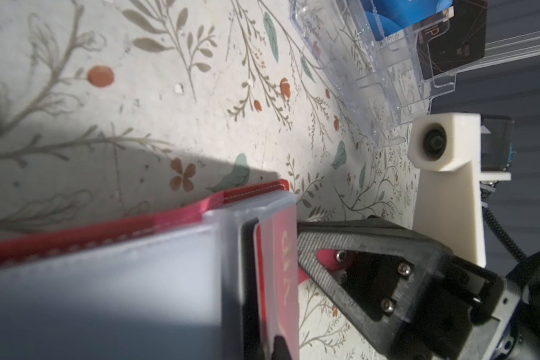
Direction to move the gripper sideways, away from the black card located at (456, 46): left.
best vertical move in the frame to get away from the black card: down
